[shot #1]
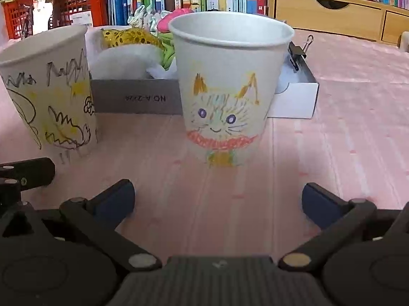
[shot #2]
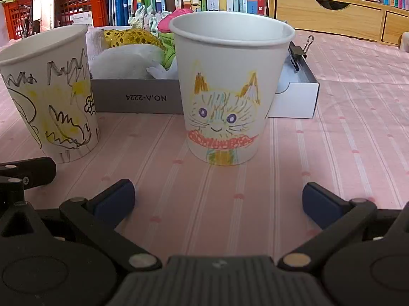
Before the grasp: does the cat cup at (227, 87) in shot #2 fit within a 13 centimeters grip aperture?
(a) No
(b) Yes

(b) Yes

